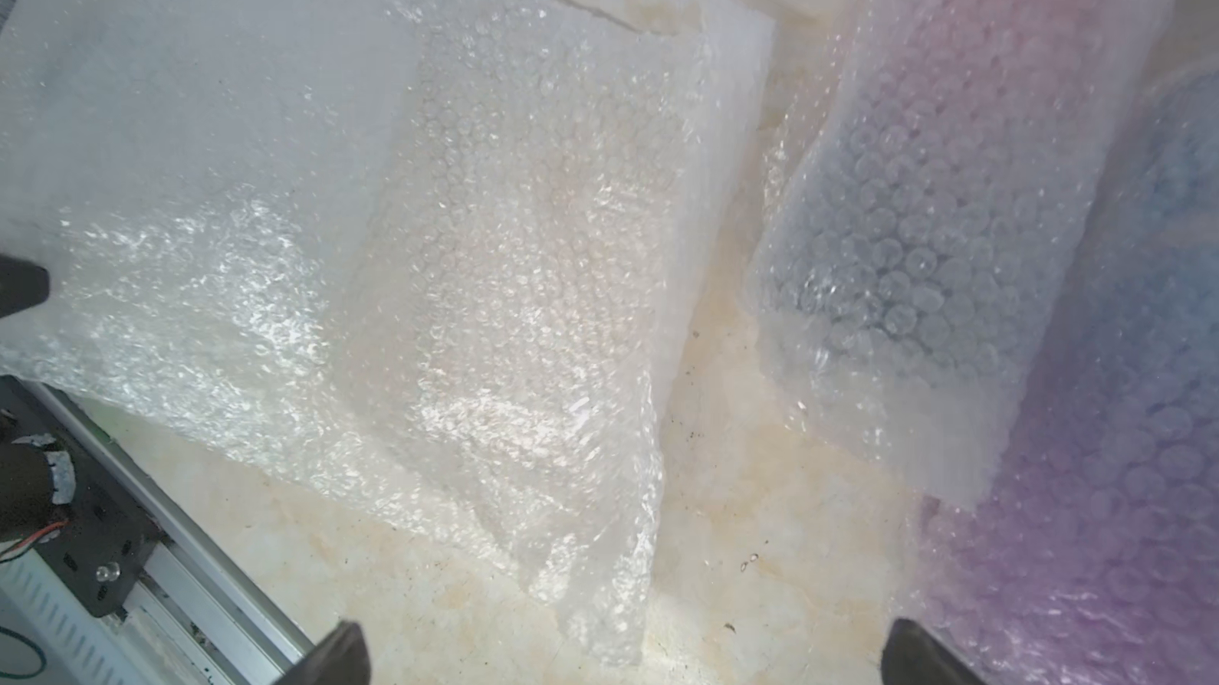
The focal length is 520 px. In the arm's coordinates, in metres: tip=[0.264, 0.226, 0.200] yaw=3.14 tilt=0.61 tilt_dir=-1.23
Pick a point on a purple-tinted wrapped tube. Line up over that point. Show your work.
Purple-tinted wrapped tube: at (1174, 447)
Where the gripper would land: (710, 468)
Error right in the image ~ 0.145 m
Error up in the image ~ 0.025 m
Image right, in the arm's axes = (cos(yaw), sin(yaw)) = (cos(3.14), sin(3.14)) = (-1.000, 0.002)
Image up, in the arm's axes = (-sin(yaw), cos(yaw)) = (-0.002, -1.000)
Move = error right * image right + error up * image up = 0.145 * (-1.000, 0.002) + 0.025 * (-0.002, -1.000) = (-0.145, -0.025) m
Target = tip + move = (0.264, 0.226) + (-0.145, -0.025) = (0.119, 0.201) m
Length of the move = sqrt((-0.145)**2 + (-0.025)**2) = 0.147 m
Lined up to begin with (within 0.02 m)? 0.147 >= 0.02, so no
